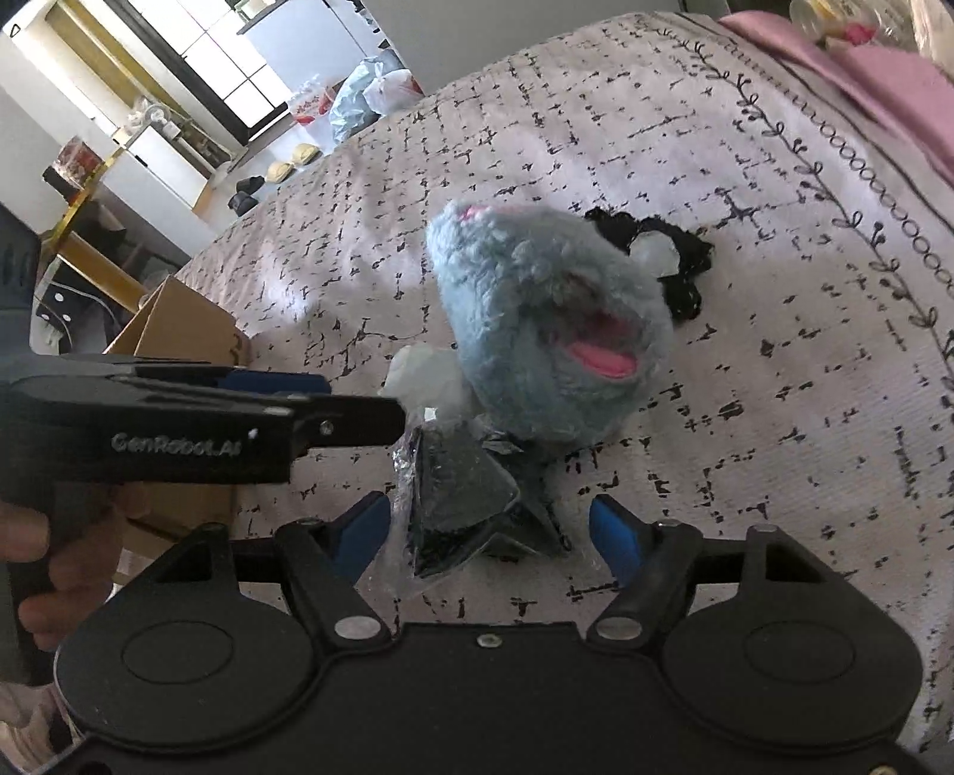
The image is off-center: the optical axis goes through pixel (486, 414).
> Suppose the camera sits at the origin with axes x right, y down, z forward. Where, in cm, is the light blue plush toy?
[2.4, -2.4, 14.5]
